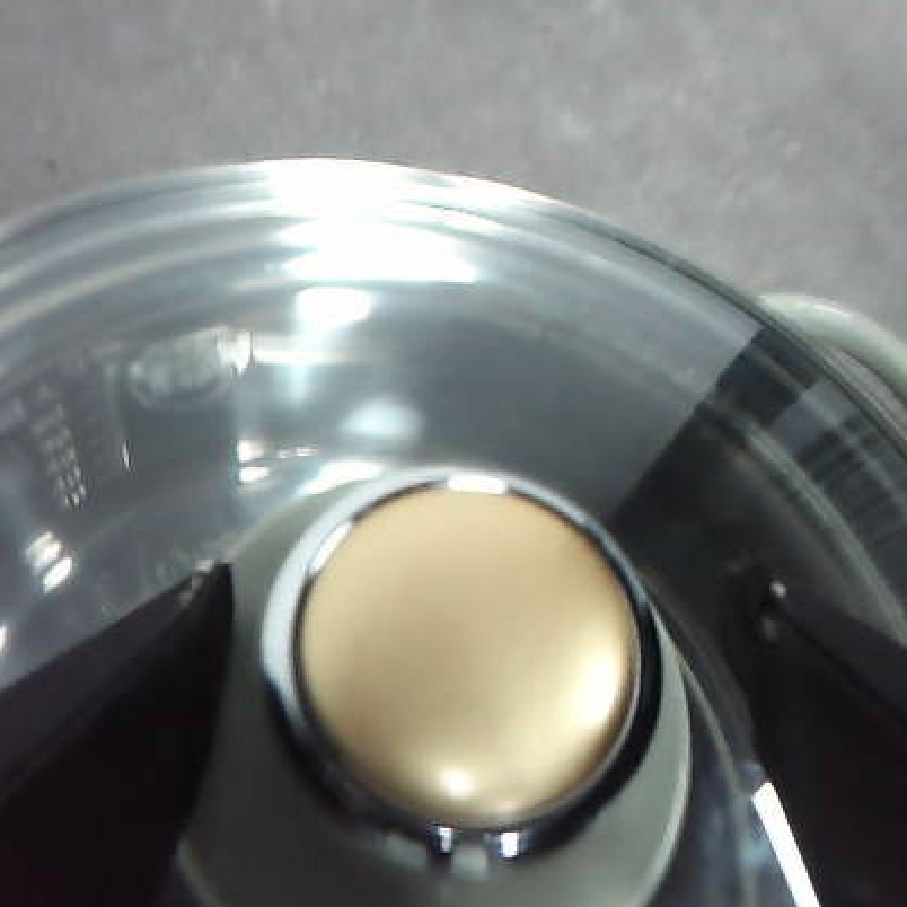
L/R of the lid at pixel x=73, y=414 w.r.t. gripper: Left
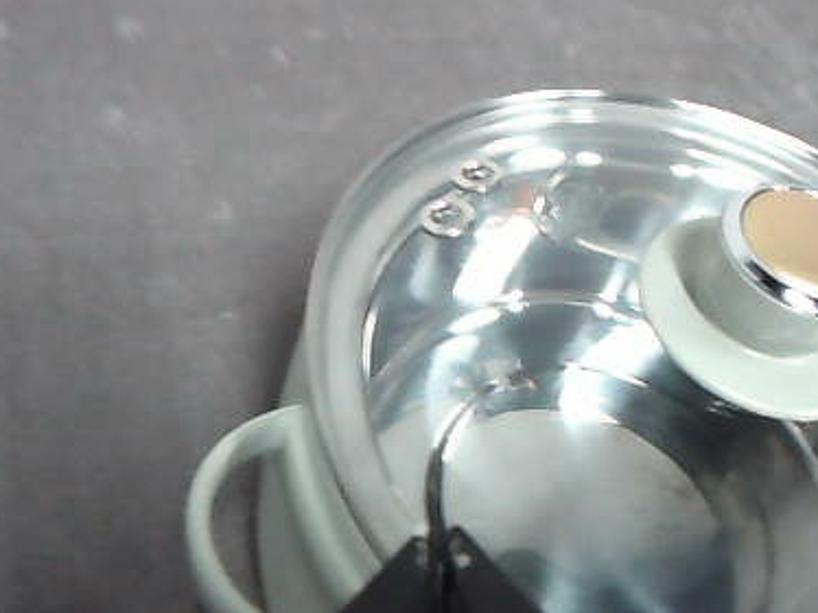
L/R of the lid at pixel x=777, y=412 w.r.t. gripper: Right
